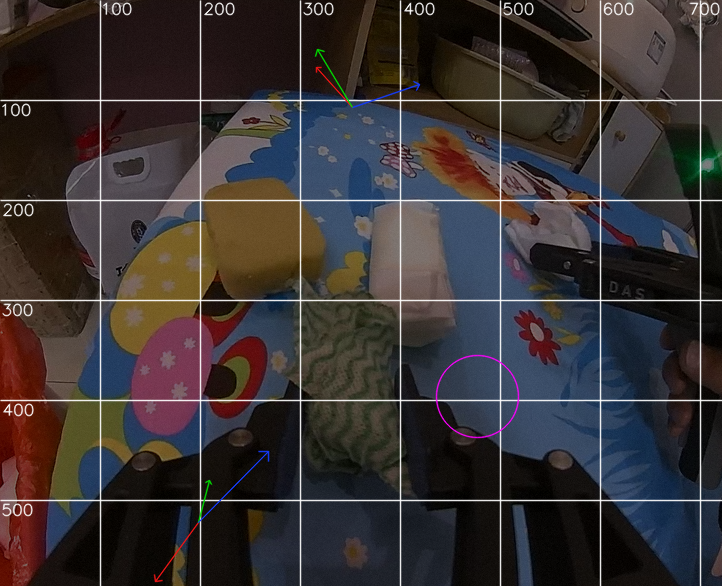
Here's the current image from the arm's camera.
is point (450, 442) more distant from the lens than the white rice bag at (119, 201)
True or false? false
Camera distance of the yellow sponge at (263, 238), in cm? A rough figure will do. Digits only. 14
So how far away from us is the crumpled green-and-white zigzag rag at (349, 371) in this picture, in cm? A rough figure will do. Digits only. 11
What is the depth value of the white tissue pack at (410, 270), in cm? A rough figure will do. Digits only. 16
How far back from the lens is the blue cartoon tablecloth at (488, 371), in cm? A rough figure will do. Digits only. 16
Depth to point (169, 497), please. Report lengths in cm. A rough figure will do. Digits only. 6
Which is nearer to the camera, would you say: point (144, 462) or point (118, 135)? point (144, 462)
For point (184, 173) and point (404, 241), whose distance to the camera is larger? point (184, 173)
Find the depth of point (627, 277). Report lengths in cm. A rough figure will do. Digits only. 13
